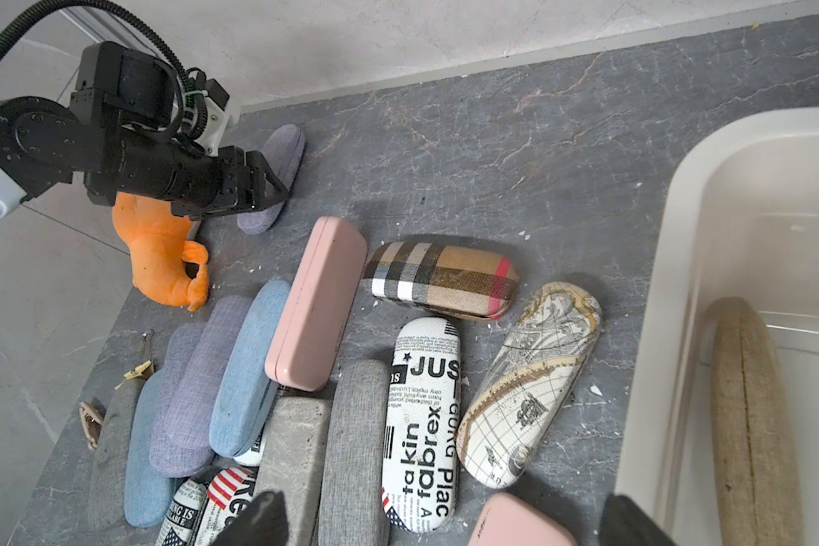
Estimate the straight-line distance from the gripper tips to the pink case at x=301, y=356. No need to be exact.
33 centimetres.

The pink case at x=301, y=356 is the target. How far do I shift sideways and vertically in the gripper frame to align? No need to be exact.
Left 14 centimetres and down 15 centimetres.

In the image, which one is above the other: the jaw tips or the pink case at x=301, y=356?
The pink case at x=301, y=356.

